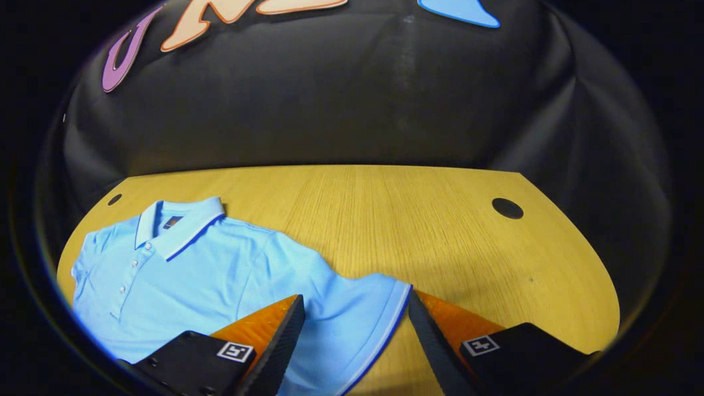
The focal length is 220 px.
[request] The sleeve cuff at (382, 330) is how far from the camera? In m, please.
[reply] Around 0.117 m.
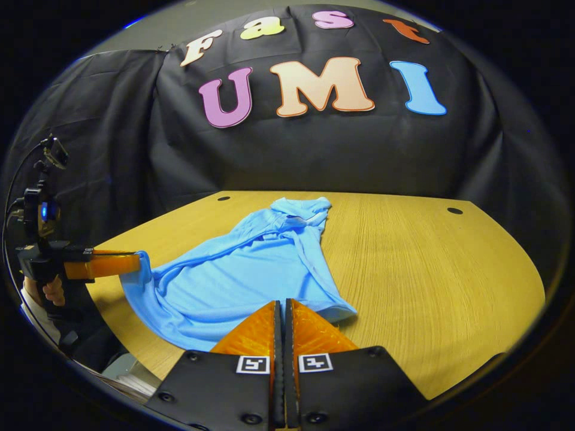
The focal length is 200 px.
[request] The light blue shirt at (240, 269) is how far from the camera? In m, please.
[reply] Around 0.296 m.
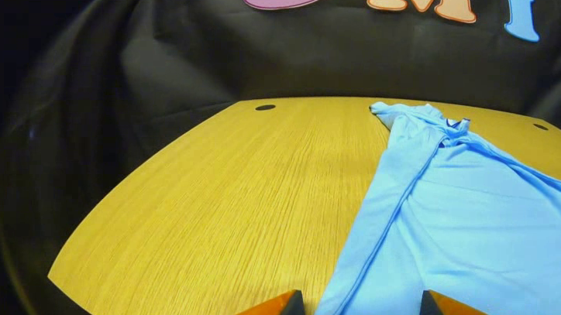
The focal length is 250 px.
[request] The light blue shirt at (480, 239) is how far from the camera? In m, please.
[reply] Around 0.145 m.
